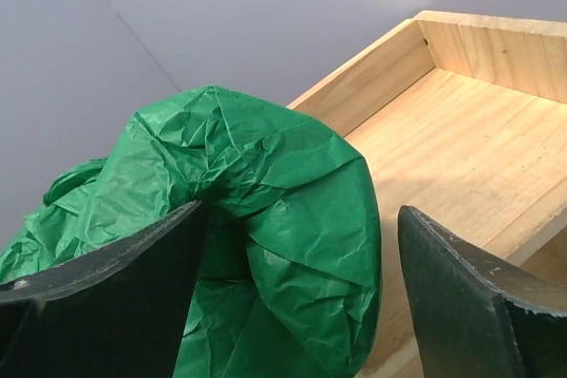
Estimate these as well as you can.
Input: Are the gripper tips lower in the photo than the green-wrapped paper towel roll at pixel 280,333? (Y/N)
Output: N
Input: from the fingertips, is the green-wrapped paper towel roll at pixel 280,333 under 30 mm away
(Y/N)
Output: N
